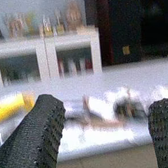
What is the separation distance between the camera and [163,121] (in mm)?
91

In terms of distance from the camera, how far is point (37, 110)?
8.4cm

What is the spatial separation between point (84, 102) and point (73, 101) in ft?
0.251

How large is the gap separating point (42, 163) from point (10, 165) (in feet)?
0.033

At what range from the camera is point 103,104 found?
2.192 ft

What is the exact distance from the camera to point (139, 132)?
519mm

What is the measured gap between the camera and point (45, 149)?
0.230ft

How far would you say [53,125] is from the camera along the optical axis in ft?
0.271

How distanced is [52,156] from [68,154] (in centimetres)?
41.7

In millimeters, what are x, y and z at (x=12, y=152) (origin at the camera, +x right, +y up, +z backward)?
(-20, -19, -64)

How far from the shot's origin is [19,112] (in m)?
0.706

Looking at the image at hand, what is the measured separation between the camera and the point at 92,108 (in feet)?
2.090

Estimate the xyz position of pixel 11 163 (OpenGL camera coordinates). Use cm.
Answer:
(-1.9, -2.1, -6.1)

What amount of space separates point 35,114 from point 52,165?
0.019 meters
